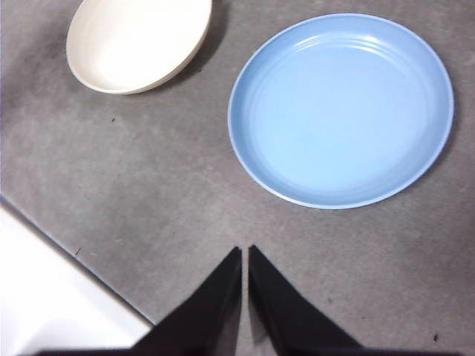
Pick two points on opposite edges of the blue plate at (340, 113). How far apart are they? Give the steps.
Physical span ≈ 19.7 cm
Opposite edges: (228, 111), (453, 111)
Span in the image = 453 − 228 = 225 px
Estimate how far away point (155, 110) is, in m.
0.40
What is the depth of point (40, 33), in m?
0.49
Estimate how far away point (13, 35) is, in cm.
51.2
